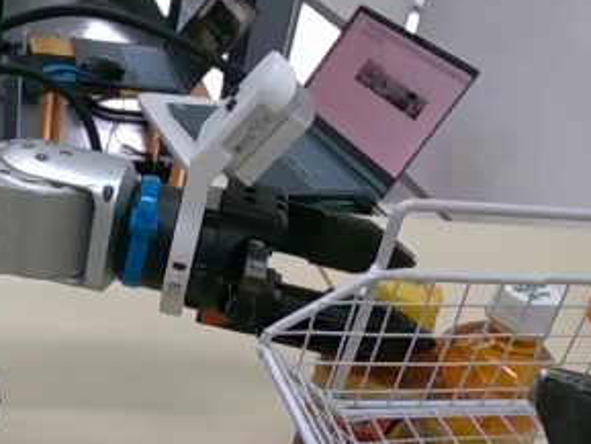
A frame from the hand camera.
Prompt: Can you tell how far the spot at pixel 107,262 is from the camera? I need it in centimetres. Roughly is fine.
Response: 34

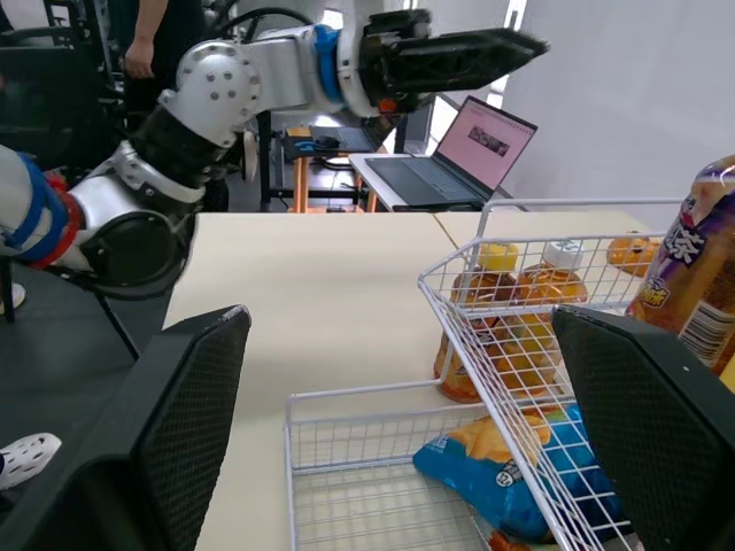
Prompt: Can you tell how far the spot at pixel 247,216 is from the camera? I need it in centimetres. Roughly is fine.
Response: 70

